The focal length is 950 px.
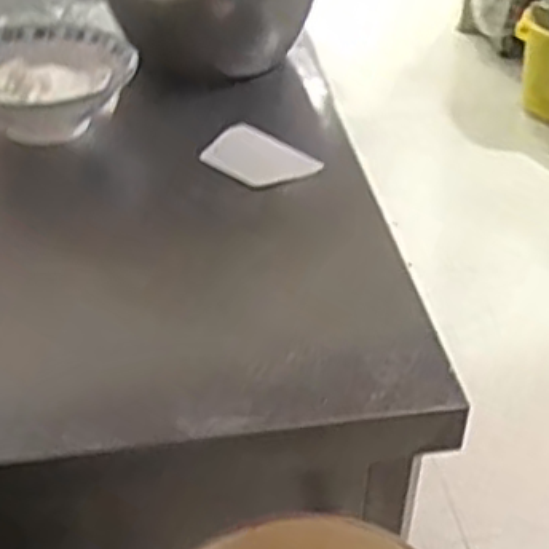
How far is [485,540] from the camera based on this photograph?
1.599 meters

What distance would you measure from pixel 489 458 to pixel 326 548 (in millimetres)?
1175

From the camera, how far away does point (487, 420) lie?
179.0cm

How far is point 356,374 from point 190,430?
13.6cm

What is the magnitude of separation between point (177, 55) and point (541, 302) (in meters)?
1.441

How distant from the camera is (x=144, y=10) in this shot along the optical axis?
1.068m

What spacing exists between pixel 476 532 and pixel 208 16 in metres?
1.009

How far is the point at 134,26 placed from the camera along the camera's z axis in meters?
1.094

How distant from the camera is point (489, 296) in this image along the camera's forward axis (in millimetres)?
2307

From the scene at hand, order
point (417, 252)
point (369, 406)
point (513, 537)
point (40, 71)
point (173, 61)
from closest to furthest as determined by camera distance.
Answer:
point (369, 406)
point (40, 71)
point (173, 61)
point (513, 537)
point (417, 252)

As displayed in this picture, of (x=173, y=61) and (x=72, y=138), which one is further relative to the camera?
(x=173, y=61)

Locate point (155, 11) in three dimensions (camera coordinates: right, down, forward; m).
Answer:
(-0.127, -0.282, 1.065)

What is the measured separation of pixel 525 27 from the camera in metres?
2.724

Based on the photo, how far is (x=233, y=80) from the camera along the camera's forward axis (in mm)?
1130

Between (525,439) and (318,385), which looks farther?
(525,439)

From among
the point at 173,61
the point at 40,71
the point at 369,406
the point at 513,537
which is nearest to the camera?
the point at 369,406

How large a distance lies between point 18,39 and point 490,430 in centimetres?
113.0

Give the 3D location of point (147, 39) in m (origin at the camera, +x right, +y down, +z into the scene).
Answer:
(-0.140, -0.261, 1.098)

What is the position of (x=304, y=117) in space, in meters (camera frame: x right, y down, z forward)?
(0.033, -0.169, 1.040)

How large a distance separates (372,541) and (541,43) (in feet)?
7.729

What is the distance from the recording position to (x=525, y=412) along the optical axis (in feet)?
5.926

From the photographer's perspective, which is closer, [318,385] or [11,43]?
[318,385]

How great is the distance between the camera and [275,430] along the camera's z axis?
682 mm
